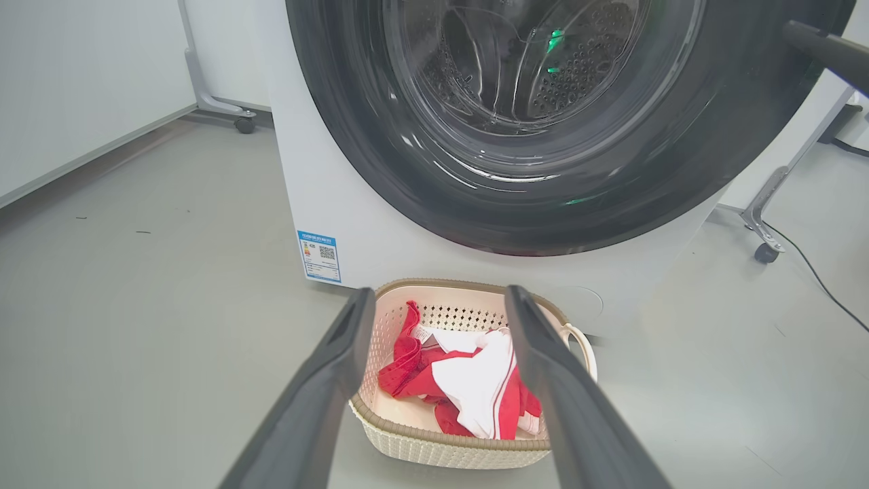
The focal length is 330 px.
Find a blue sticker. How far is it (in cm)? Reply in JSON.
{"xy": [318, 245], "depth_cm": 49.6}
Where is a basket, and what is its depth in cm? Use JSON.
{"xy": [459, 304], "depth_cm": 46.3}
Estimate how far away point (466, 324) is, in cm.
46.7
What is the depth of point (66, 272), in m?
0.496
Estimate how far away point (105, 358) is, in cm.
42.2
